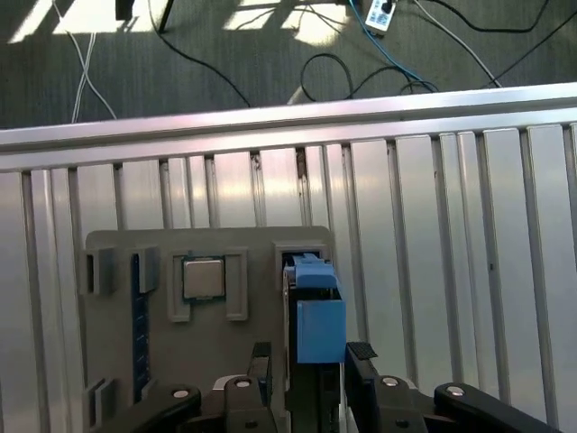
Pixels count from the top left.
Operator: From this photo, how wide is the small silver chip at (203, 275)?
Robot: 32 mm
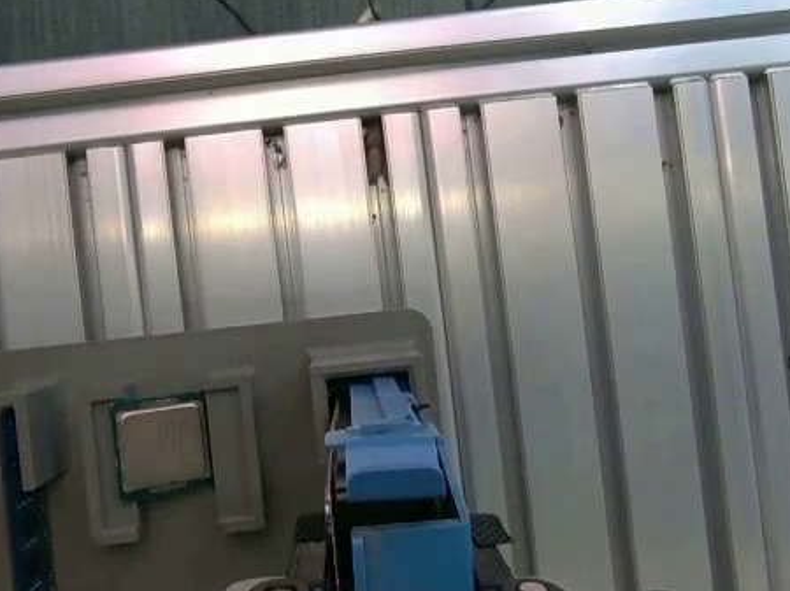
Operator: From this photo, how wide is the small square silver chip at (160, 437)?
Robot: 32 mm
